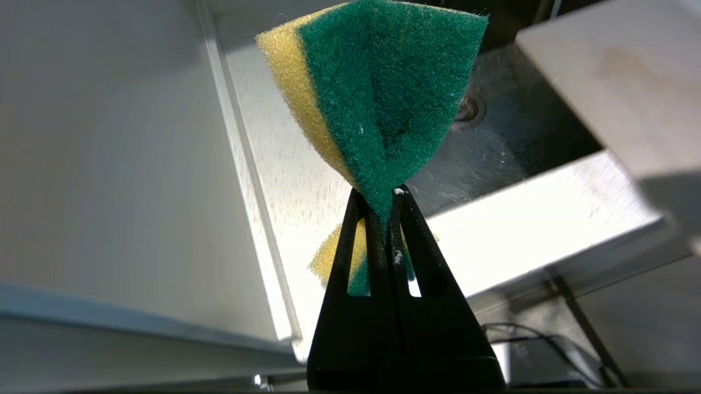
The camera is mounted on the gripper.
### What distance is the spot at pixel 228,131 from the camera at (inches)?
I'd estimate 18.0 in.

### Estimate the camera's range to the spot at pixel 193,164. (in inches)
Depth: 12.4 in.

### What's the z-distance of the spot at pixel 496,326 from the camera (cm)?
Close to 111.2 cm.

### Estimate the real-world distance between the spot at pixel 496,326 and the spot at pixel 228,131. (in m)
That's roughly 1.023 m.

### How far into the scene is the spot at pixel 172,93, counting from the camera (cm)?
33.2 cm, roughly.

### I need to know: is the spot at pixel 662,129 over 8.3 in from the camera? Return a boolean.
True

